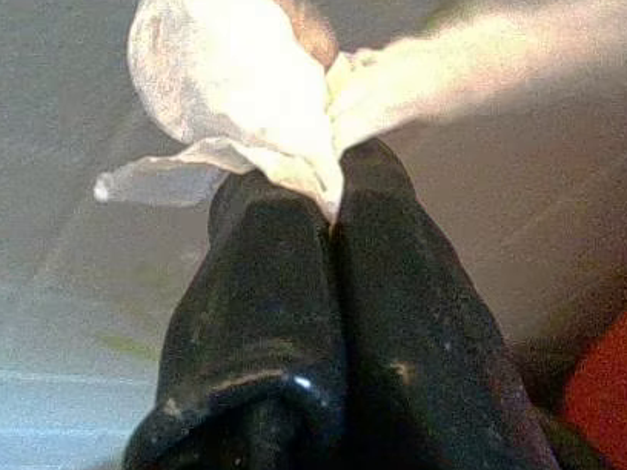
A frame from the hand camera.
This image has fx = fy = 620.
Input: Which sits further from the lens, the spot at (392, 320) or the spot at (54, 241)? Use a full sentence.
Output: Of the spot at (54, 241) and the spot at (392, 320), the camera is farther from the spot at (54, 241).
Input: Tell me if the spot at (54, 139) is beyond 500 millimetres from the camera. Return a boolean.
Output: False
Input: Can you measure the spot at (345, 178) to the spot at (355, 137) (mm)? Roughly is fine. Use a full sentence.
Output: In the real scene, the spot at (345, 178) and the spot at (355, 137) are separated by 9 millimetres, point to point.
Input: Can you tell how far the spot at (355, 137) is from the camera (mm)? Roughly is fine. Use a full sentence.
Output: From the viewpoint of this photo, the spot at (355, 137) is 84 millimetres away.
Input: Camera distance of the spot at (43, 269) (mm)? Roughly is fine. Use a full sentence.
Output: Relative to the camera, the spot at (43, 269) sits at a depth of 269 millimetres.
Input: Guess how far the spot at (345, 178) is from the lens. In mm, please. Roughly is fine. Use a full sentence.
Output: Measured from the camera, the spot at (345, 178) is 78 millimetres away.
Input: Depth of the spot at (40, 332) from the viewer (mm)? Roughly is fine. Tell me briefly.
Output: The depth of the spot at (40, 332) is 320 millimetres.
